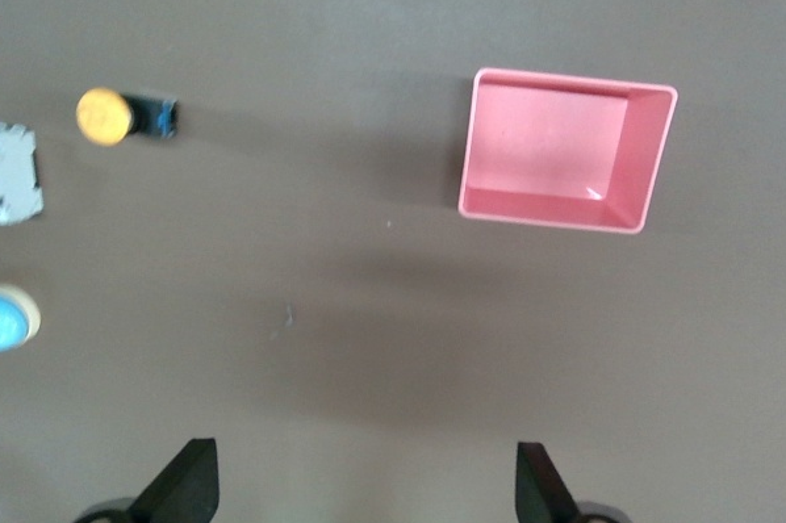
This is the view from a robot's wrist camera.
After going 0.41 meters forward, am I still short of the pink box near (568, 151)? No
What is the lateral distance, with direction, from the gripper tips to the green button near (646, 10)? I can't see the green button here.
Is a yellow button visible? Yes
